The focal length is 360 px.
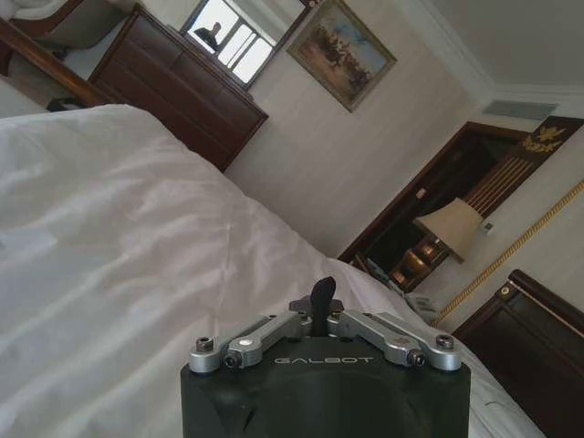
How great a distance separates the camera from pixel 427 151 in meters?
3.551

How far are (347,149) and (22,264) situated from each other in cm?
321.9

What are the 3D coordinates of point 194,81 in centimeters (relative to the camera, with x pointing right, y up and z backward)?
(-71.2, 103.4, -258.7)

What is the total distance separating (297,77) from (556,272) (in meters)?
2.397

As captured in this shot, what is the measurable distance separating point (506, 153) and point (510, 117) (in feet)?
1.511

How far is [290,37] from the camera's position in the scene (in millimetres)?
2996

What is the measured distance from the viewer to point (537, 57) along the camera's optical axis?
2629 mm

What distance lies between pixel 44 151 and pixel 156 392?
1.517 feet

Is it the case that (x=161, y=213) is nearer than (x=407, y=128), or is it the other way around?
(x=161, y=213)

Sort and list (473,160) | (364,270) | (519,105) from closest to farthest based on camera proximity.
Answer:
(364,270), (519,105), (473,160)

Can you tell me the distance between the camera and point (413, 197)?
3581 millimetres

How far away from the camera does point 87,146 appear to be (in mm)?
751

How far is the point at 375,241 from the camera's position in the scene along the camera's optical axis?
3.707 meters

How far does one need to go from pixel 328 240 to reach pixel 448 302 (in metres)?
1.566

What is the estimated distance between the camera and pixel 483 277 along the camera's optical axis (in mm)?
2278

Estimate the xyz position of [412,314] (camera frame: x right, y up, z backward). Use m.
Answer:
(0.534, -0.401, -1.607)

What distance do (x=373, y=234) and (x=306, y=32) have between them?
6.485 ft

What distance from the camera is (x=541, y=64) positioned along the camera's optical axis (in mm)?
2663

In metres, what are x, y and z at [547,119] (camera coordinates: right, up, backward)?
(1.888, 0.789, -2.658)

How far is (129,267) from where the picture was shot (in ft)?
1.815

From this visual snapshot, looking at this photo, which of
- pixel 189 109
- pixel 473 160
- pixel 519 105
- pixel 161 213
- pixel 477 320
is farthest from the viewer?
pixel 473 160

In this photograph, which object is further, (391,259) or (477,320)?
(391,259)
